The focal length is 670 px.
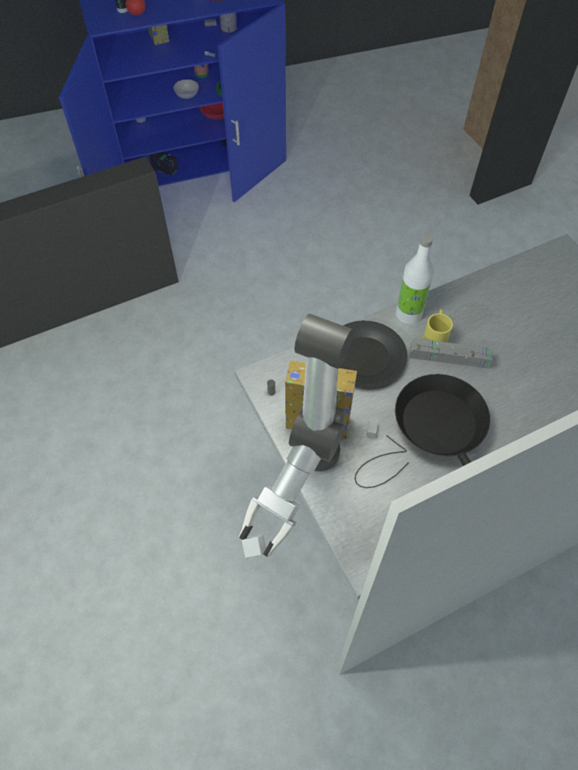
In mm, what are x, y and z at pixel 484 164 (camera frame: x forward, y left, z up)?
(3138, -909, 1028)

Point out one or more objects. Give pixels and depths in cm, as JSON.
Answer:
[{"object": "mug", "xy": [439, 326], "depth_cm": 187.5}]

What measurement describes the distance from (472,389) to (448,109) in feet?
8.270

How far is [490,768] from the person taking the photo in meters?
2.030

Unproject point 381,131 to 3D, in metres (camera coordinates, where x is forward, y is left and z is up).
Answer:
(3.608, -0.498, 1.356)

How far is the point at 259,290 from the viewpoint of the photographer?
302.4cm

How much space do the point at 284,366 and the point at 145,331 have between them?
124.2 cm

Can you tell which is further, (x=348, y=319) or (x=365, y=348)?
(x=348, y=319)

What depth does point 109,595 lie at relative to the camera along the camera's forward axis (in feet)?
7.561

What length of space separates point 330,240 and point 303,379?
1.781m

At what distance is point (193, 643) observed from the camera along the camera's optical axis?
7.290 feet

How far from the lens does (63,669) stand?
7.150ft

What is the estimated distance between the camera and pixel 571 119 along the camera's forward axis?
144.05 inches

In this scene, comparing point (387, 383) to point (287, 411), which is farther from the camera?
point (387, 383)

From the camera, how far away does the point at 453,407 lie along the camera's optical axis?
5.771ft

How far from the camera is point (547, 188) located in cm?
337.3

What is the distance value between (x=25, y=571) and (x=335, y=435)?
5.127 feet

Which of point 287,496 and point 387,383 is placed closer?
point 287,496
